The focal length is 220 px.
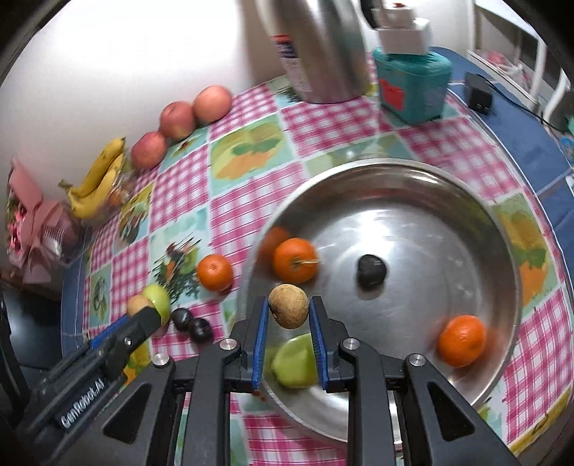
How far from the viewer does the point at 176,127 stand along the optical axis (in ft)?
1.058

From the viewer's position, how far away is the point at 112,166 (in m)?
0.330

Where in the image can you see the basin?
(502, 251)

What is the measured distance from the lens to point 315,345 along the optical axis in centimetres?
8.5

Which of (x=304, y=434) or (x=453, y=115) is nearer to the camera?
(x=304, y=434)

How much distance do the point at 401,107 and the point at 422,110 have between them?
2.6cm

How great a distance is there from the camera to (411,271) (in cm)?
16.1

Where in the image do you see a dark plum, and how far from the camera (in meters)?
(371, 270), 0.154 meters

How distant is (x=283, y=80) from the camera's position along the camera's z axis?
1.059ft

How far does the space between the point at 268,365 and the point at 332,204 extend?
0.479 ft

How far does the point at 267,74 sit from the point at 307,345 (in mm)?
443

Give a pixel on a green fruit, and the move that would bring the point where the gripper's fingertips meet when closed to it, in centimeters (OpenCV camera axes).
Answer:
[296,357], offset (0.6, 4.0, 0.9)

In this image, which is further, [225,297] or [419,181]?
[225,297]

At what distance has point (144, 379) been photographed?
0.168 feet

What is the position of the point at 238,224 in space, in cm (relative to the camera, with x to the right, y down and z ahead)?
(-5.2, -2.4, 23.5)

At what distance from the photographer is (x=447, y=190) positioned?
0.473 ft

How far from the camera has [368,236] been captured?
183mm

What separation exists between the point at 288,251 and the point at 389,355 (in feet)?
0.384

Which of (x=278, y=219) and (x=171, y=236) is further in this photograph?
(x=171, y=236)

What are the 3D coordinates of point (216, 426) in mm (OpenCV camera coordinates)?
(-18, 45, 40)
